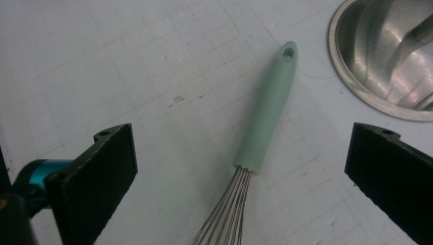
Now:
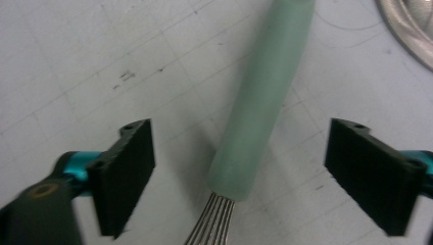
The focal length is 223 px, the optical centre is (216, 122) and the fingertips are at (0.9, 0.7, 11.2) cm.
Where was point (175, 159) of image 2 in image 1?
[208, 154]
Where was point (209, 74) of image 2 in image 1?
[233, 100]
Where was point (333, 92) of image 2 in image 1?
[310, 114]
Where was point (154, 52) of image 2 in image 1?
[197, 85]
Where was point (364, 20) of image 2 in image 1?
[326, 74]
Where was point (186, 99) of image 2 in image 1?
[217, 115]
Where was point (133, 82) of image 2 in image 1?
[182, 103]
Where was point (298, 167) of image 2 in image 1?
[290, 161]
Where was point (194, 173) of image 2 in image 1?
[220, 163]
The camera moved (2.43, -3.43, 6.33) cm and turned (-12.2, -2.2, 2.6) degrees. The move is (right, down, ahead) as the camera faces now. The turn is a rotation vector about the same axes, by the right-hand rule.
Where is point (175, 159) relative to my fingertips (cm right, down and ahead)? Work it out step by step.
Same point in image 1: (208, 154)
Lens distortion: small
Without the rotation = (208, 154) rotated by (12.2, 2.2, -2.6) degrees = (217, 106)
Parallax in y = 106 − 159 = -53 px
Pixels from centre = 106 − 122 = -16 px
Depth = (focal length × move down − pixels from centre × move ahead) ÷ parallax = (223 × (-3.43) − (-16) × 6.33) ÷ (-53) = (-764.89 − (-101.28)) ÷ (-53) = -663.61 ÷ (-53) = 12.5 cm
Right of the camera = (x − centre x) × depth ÷ focal length = (175 − 216) × 12.5 ÷ 223 = -2.3 cm
Down from the camera = (y − centre y) × depth ÷ focal length = (159 − 122) × 12.5 ÷ 223 = 2.1 cm
Offset = (right, down, depth) − fingertips = (-2.3, 2.1, 12.5) − (0.9, 0.7, 11.2) = (-3.2, 1.4, 1.3) cm
Would the fingertips close on that exact spot? no
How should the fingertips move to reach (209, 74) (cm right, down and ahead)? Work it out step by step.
Same point in image 1: (233, 100)
Lens distortion: small
Without the rotation = (233, 100) rotated by (12.2, 2.2, -2.6) degrees = (240, 49)
Parallax in x = 240 − 209 = 31 px
Pixels from centre = 240 − 216 = 24 px
Depth = (focal length × move right − pixels from centre × move ahead) ÷ parallax = (223 × 2.43 − 24 × 6.33) ÷ 31 = (541.89 − 151.92) ÷ 31 = 389.97 ÷ 31 = 12.6 cm
Right of the camera = (x − centre x) × depth ÷ focal length = (209 − 216) × 12.6 ÷ 223 = -0.4 cm
Down from the camera = (y − centre y) × depth ÷ focal length = (74 − 122) × 12.6 ÷ 223 = -2.7 cm
Offset = (right, down, depth) − fingertips = (-0.4, -2.7, 12.6) − (0.9, 0.7, 11.2) = (-1.3, -3.4, 1.4) cm
Would the fingertips close on that exact spot? no
